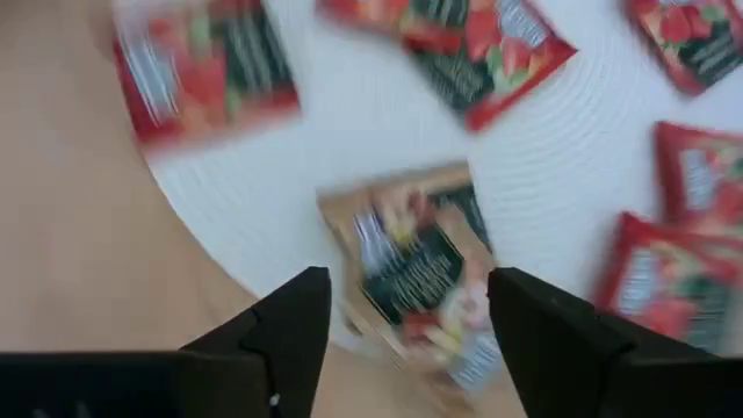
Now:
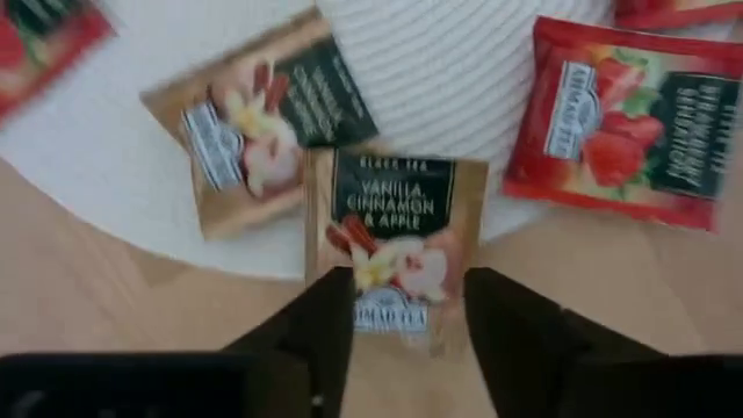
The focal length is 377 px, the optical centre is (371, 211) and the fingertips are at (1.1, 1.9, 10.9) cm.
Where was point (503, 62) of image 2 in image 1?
[587, 231]
